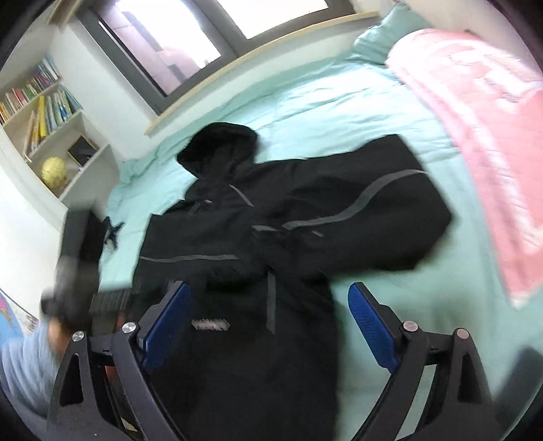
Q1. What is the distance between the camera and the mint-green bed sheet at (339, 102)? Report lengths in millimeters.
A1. 493

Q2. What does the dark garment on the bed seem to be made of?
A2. It seems to be made of soft fabric.

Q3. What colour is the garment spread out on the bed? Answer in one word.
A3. Black

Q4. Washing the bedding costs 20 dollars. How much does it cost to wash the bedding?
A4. 20 dollars

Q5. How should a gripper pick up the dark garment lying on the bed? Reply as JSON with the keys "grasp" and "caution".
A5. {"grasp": "pinch a fold of the fabric and lift slowly", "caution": "avoid catching the sheet underneath"}

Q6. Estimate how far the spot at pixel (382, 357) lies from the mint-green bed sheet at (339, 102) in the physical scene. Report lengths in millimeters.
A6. 608

